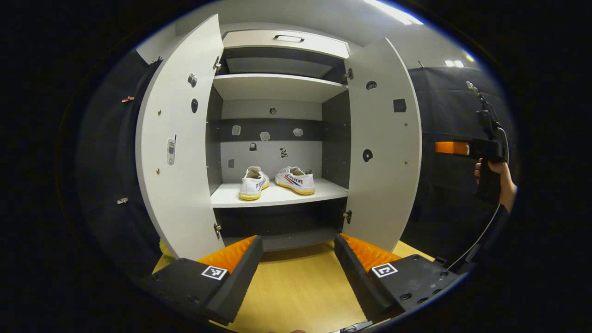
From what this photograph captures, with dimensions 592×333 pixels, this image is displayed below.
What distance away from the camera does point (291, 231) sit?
1.725ft

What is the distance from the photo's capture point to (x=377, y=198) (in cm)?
35.5

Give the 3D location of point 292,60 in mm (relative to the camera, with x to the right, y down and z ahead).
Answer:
(-15, -522, 474)

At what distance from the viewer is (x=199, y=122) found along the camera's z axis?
11.90 inches

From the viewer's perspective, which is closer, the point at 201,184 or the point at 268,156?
the point at 201,184

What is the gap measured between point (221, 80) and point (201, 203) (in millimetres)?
455

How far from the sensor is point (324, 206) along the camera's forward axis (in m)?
0.675

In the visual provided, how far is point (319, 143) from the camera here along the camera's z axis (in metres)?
0.745

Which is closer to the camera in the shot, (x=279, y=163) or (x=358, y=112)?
(x=358, y=112)

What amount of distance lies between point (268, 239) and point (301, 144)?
1.673ft

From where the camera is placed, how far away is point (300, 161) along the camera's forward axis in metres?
0.730

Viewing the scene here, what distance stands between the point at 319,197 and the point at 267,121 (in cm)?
45.7

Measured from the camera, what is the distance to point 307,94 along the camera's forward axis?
58.2 cm

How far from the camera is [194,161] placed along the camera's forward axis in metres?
0.287

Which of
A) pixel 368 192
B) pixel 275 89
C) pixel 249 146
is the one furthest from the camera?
pixel 249 146

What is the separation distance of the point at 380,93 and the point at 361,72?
0.426 ft

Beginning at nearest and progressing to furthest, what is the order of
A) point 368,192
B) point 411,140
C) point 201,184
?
point 411,140 < point 201,184 < point 368,192

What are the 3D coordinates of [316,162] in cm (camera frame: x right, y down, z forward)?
(10.5, -3.1, 75.2)

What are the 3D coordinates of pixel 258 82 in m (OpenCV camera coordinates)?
(-0.135, -0.352, 0.445)

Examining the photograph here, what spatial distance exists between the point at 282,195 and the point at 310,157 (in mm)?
333

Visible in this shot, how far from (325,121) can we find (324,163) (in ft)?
0.745

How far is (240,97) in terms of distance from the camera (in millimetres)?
579

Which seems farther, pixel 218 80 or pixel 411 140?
pixel 218 80
